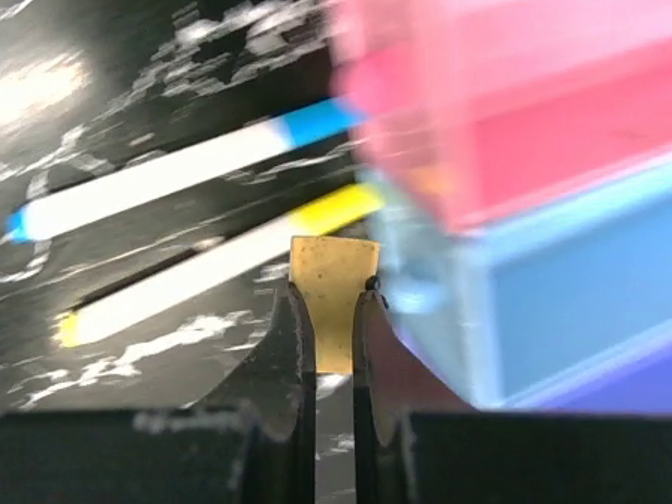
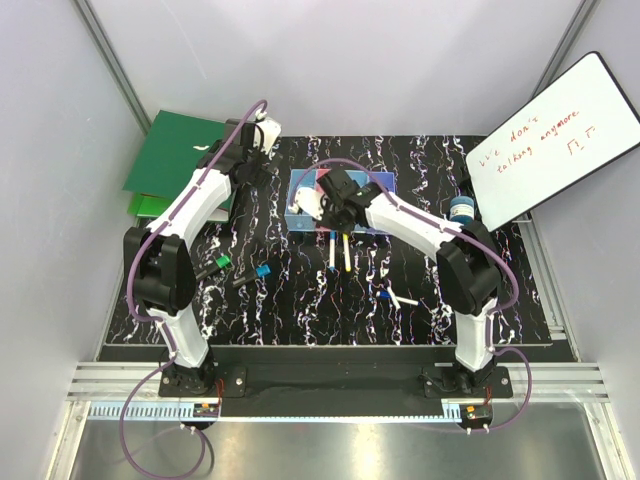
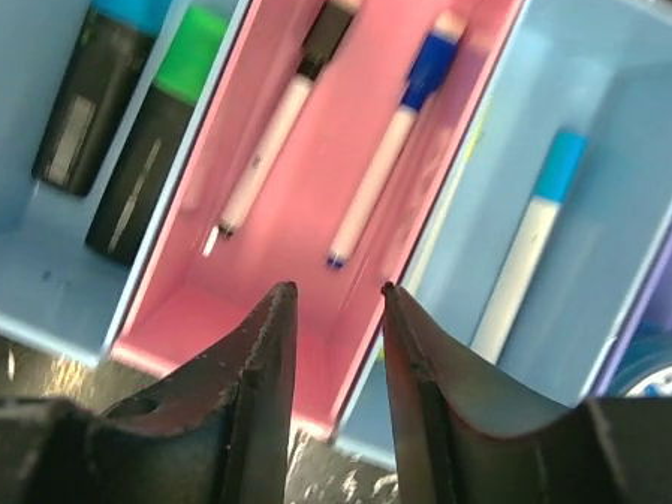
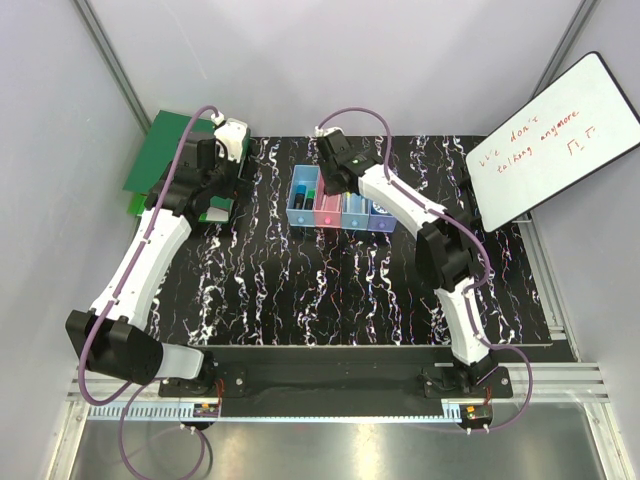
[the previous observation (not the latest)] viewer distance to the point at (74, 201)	24.4 cm
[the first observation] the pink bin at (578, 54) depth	23.0 cm
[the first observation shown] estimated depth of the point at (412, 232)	19.8 cm
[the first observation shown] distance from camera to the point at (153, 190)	19.9 cm
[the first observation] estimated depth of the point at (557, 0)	21.6 cm
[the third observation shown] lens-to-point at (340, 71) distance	23.8 cm
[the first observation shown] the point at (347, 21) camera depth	18.9 cm
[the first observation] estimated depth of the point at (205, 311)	23.4 cm
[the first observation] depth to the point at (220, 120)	20.2 cm
